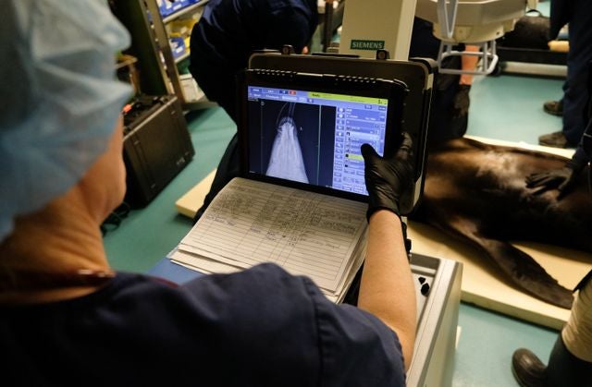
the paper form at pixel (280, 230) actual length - 27.3 centimeters
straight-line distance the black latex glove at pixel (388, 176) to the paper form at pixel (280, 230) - 20.4 centimeters
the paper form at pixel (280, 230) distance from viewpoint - 89.8 centimeters
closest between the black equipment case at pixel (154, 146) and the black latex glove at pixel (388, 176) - the black latex glove
